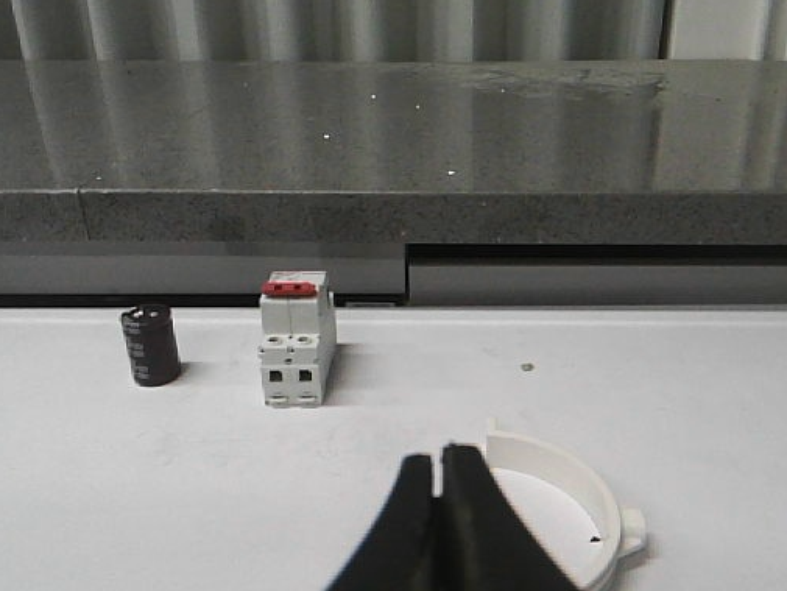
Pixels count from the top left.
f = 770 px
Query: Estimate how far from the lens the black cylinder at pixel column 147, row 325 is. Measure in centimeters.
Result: It's 47.6 cm away.
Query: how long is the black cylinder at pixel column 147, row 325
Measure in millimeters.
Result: Around 51 mm, longest side.
